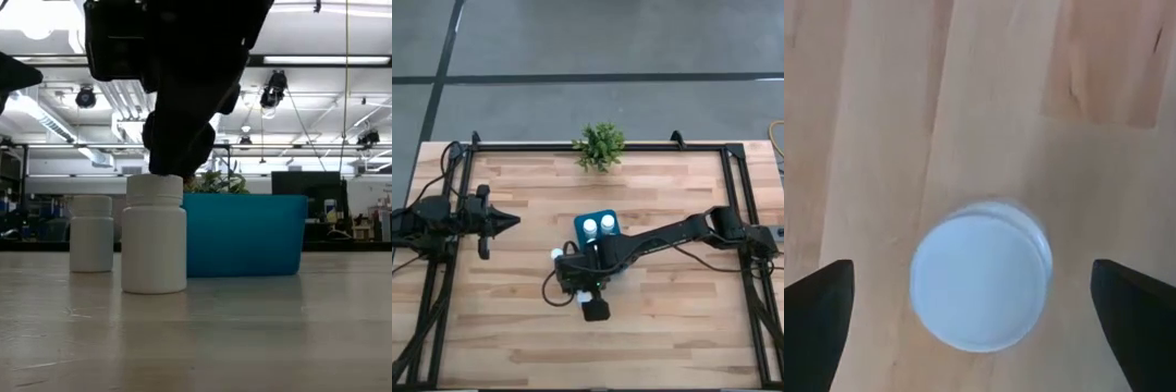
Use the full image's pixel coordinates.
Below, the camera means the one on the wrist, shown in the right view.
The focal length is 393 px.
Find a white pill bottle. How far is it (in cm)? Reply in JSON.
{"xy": [981, 279], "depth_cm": 9.8}
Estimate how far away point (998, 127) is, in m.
0.16
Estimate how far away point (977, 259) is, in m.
0.10
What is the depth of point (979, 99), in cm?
16.5
